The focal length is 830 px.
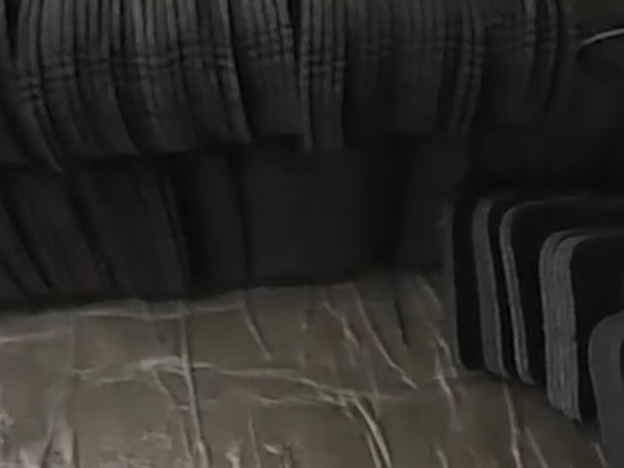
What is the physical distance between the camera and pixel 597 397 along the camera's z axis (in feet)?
1.27

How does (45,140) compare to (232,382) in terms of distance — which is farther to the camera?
(232,382)

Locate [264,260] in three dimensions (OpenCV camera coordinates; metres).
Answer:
(-0.025, 0.015, 0.452)

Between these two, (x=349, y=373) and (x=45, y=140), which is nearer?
(x=45, y=140)

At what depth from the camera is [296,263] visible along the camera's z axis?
18.04 inches

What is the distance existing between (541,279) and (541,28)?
11.8cm

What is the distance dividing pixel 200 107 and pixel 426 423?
0.20 meters

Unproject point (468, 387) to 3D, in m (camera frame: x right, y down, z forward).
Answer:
(0.084, 0.083, 0.440)

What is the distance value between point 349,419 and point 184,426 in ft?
0.28

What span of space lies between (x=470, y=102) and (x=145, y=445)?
232mm

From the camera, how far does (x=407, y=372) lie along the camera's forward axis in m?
0.45

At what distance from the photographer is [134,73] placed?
35.4cm

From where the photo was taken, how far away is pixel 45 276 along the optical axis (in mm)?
445

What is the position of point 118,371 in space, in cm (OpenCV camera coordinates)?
(-10.4, 7.5, 44.7)

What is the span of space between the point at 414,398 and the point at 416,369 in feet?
0.06

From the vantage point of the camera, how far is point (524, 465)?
0.41m

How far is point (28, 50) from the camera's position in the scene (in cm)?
34.6

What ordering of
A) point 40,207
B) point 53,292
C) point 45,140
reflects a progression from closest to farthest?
1. point 45,140
2. point 40,207
3. point 53,292

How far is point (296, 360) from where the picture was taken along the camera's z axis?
17.67 inches

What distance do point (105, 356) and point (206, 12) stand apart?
19.6 centimetres

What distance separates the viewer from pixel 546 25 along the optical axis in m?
0.36

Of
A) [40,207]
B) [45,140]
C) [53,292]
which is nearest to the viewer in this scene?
[45,140]
